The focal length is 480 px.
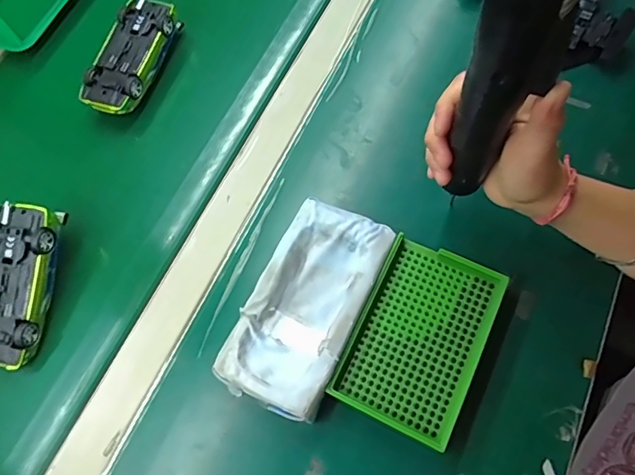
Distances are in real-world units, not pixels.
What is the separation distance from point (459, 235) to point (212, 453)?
0.264 meters

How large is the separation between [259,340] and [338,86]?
259 millimetres

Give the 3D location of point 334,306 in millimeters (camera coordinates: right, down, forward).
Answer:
(13, 53, 369)

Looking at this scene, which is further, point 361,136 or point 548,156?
point 361,136

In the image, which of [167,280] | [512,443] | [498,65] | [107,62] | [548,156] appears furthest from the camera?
[107,62]

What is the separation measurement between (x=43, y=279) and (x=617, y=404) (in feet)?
1.378

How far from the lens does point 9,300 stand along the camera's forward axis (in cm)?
38.6

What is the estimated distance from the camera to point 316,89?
0.472 meters

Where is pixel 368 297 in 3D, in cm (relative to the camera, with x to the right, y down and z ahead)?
(3.9, 4.6, 36.5)

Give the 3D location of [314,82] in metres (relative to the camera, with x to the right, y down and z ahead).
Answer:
(-0.003, -0.154, 0.474)

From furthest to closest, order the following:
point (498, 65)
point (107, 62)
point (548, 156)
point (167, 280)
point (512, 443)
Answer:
1. point (107, 62)
2. point (167, 280)
3. point (512, 443)
4. point (548, 156)
5. point (498, 65)

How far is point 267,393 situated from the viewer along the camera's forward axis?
1.123 ft

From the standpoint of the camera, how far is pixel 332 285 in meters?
0.379

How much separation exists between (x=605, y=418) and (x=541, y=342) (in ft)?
0.326

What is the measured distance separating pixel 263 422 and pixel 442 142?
243 mm

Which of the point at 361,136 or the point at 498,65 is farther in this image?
the point at 361,136

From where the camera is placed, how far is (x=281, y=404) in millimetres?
339

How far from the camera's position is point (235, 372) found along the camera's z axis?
0.348m

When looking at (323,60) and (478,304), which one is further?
(323,60)

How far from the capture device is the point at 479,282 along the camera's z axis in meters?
0.376

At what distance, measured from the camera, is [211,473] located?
0.354 meters

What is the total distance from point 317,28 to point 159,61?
16.3 centimetres

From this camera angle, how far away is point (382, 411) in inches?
13.71
